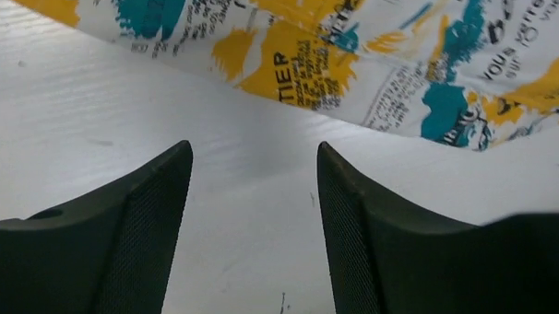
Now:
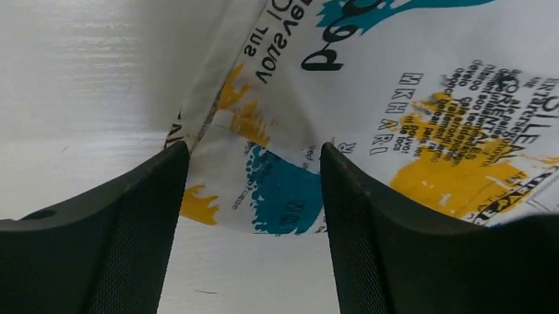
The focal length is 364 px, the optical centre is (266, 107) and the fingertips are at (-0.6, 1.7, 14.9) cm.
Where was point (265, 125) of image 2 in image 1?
out of view
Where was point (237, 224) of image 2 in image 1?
[102, 22]
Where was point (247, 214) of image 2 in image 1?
[110, 11]
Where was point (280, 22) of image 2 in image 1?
out of view
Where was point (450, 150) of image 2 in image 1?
out of view
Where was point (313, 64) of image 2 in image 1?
out of view
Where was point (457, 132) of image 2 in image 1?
out of view
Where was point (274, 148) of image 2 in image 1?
out of view
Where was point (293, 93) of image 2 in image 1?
out of view
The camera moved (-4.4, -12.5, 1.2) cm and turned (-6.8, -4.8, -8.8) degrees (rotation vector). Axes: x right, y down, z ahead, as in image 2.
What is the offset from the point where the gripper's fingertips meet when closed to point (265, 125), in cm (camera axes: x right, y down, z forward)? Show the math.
Same point in image 1: out of view, so can't triangulate
Depth by eye ≈ 15.5 cm
Right of the camera = (x - centre x) · depth / focal length = (265 - 266) · 15.5 / 364 = 0.0 cm
Down from the camera = (y - centre y) · depth / focal length = (125 - 107) · 15.5 / 364 = 0.8 cm
Offset = (right, down, depth) - fingertips = (0.0, 0.8, 15.5) - (-0.6, 1.7, 14.9) = (0.6, -0.9, 0.6) cm
Between the fingers? maybe
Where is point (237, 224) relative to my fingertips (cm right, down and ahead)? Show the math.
Same point in image 1: (102, 22)
Lens distortion: small
Without the rotation = (102, 22) rotated by (6.8, 4.8, 8.8) degrees = (150, -44)
Parallax in y = -44 - 224 = -268 px
Pixels from centre = -44 - 107 = -151 px
Depth = (focal length · move down - pixels from centre · move ahead) / parallax = (364 · (-12.5) - (-151) · 1.2) / (-268) = (-4550 - (-181.2)) / (-268) = -4368.8 / (-268) = 16.3 cm
Right of the camera = (x - centre x) · depth / focal length = (237 - 266) · 16.3 / 364 = -1.3 cm
Down from the camera = (y - centre y) · depth / focal length = (224 - 107) · 16.3 / 364 = 5.2 cm
Offset = (right, down, depth) - fingertips = (-1.3, 5.2, 16.3) - (-0.6, 1.7, 14.9) = (-0.7, 3.5, 1.4) cm
Between the fingers? no
